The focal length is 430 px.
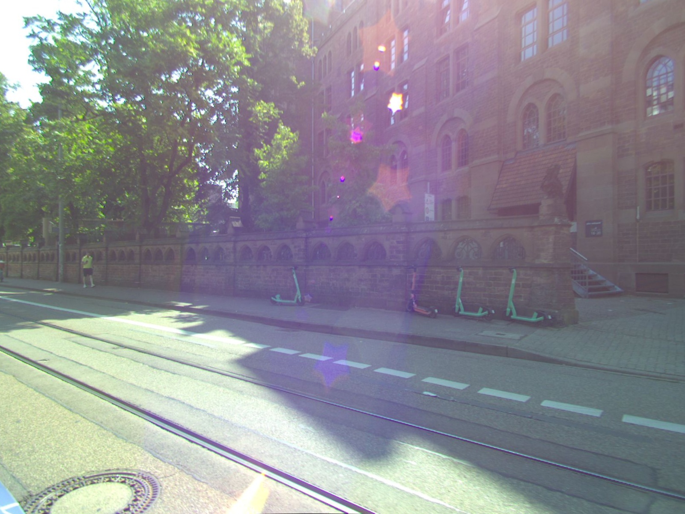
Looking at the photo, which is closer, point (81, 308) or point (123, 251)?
point (81, 308)

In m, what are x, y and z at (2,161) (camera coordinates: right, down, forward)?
(-36.33, -9.94, 43.29)

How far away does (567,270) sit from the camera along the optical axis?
901 cm

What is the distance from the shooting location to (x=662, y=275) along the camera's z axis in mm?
15004

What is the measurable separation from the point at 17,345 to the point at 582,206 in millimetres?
18171

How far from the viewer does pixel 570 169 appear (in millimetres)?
17124

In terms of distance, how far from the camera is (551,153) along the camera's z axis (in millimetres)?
18202

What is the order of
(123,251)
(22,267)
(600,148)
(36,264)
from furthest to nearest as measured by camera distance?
1. (22,267)
2. (36,264)
3. (123,251)
4. (600,148)

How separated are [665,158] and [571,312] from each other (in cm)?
965

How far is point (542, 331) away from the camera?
8.48 m

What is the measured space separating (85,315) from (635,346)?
1280cm

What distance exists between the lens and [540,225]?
931 cm

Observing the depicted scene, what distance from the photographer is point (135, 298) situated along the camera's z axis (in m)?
16.2

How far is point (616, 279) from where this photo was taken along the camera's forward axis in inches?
628

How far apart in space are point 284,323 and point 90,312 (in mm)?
6504

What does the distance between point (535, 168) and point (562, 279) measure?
11.1 meters

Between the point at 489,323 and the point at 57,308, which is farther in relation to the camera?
the point at 57,308

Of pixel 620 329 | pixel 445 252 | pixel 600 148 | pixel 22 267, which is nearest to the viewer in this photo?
pixel 620 329

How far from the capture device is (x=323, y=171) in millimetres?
36415

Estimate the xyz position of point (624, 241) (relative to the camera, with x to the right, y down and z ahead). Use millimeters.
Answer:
(10018, -538, 15952)

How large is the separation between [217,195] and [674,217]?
81.1 ft

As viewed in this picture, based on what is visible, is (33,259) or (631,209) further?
(33,259)

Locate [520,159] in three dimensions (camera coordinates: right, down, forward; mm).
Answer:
(7838, -4179, 19522)
